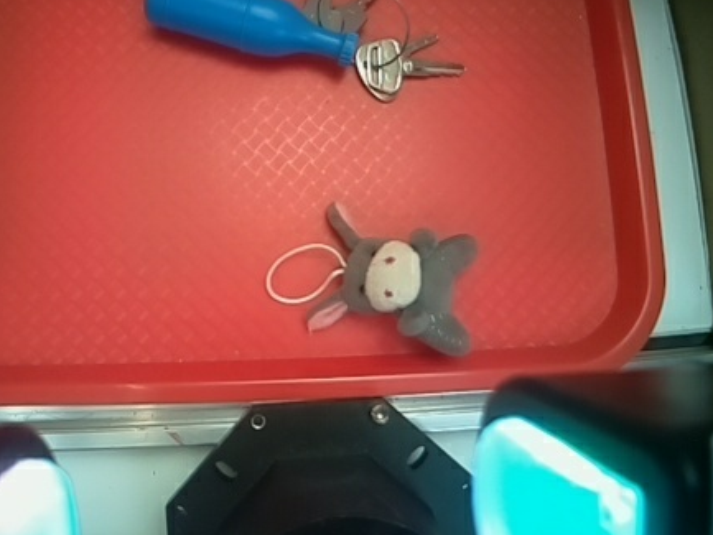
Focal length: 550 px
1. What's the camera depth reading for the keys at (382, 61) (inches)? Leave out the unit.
12.8
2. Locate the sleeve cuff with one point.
no sleeve cuff in view
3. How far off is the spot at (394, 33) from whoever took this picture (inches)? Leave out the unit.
12.9
